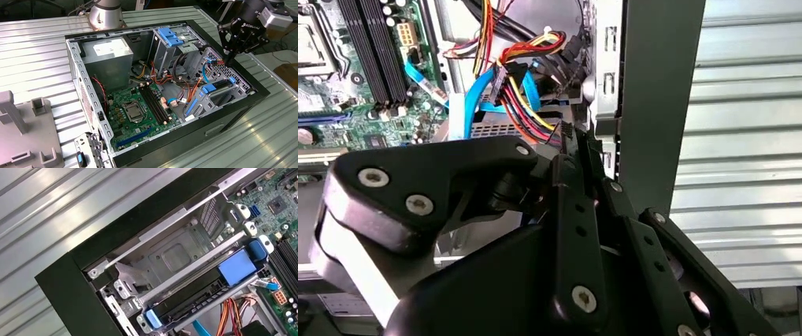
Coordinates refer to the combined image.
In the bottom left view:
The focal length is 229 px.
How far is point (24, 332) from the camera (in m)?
0.369
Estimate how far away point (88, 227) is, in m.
0.362
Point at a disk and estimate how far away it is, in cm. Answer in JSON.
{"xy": [189, 302], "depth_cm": 20.1}
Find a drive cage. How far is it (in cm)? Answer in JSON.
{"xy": [174, 255], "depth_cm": 35.6}
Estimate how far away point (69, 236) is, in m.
0.364
